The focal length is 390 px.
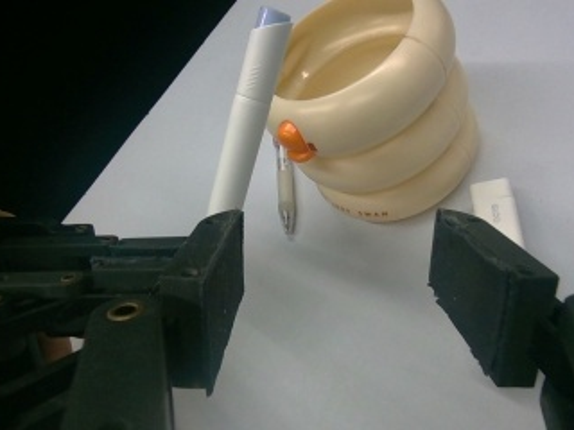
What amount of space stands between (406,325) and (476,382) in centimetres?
4.1

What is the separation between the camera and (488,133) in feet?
0.750

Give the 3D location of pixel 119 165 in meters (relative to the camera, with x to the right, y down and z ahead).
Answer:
(-0.195, -0.058, 0.461)

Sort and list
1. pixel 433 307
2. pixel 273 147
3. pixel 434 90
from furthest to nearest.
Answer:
pixel 273 147, pixel 433 307, pixel 434 90

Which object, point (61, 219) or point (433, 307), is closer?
point (433, 307)

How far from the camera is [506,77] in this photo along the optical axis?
0.241 meters

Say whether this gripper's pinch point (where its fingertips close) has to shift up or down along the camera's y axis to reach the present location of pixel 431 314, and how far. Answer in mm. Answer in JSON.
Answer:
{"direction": "down", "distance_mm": 42}

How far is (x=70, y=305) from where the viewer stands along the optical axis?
0.137 meters

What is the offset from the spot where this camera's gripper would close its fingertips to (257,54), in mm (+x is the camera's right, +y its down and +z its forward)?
(-23, -60, 13)

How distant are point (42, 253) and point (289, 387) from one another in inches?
5.53

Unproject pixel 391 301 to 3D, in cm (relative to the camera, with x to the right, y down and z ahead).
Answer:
(5.7, 4.7, 20.9)

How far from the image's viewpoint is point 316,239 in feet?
0.846

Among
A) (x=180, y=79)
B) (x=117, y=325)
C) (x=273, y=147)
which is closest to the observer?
(x=117, y=325)

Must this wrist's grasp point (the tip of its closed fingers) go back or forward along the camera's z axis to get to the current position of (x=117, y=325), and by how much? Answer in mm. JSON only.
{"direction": "back", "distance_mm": 47}

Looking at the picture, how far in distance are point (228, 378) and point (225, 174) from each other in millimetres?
151

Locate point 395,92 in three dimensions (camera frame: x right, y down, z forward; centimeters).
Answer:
(4.5, -5.0, 15.8)

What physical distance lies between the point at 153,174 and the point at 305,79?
234mm

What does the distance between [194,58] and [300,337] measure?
0.416 m

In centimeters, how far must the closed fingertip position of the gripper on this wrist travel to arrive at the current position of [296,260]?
14.8

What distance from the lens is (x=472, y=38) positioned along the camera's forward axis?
27.3 centimetres

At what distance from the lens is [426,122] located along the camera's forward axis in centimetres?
17.7

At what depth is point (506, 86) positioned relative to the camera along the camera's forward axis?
23.8 centimetres

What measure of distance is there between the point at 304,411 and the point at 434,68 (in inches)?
7.05

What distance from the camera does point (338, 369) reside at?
0.206 meters

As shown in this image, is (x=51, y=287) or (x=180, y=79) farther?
(x=180, y=79)

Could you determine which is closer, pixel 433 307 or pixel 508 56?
pixel 433 307

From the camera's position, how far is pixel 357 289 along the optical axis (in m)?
0.224
